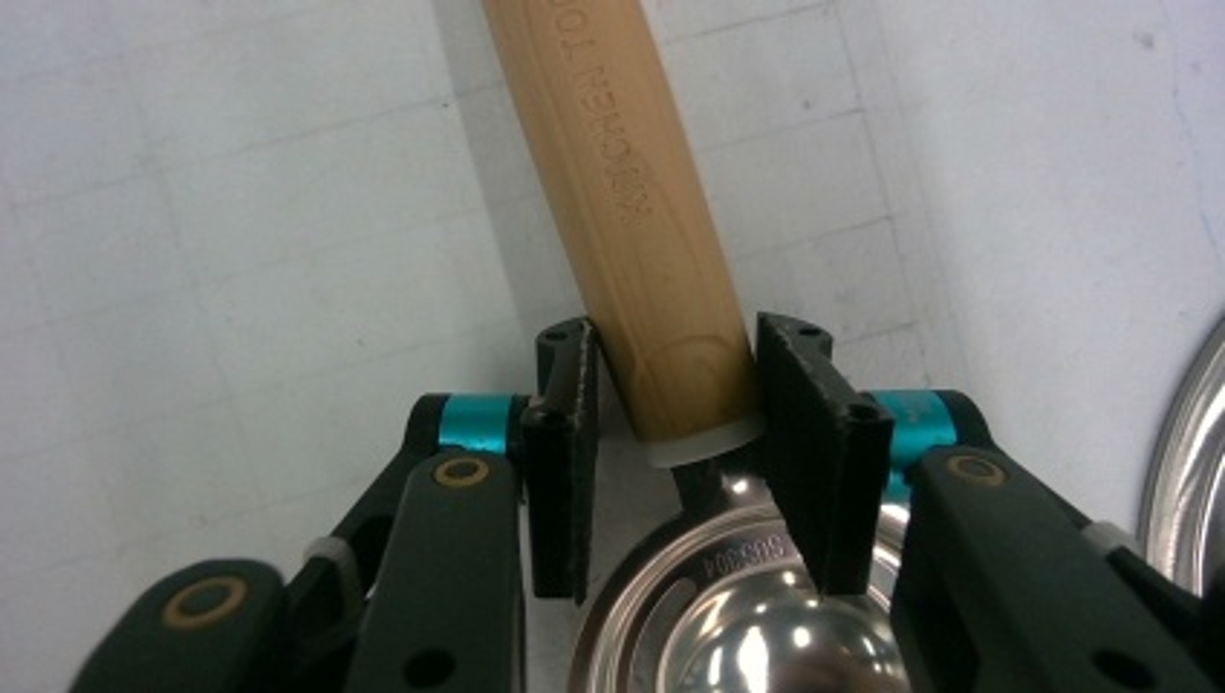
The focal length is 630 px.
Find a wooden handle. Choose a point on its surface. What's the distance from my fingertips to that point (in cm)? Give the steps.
Where the fingertips would meet: at (661, 382), depth ~ 11.2 cm
Wooden handle: at (576, 44), depth ~ 9.0 cm
Ahead = object depth - fingertip depth = 9.0 - 11.2 = -2.2 cm
Right of the fingertips ~ -1.4 cm
Down from the fingertips ~ -5.0 cm
Straight-line distance = sqrt(ahead**2 + right**2 + down**2) = sqrt((-2.2)**2 + (-1.4)**2 + (-5.0)**2) = 5.6 cm
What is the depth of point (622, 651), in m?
0.107
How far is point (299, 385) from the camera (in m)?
0.104
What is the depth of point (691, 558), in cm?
10.6
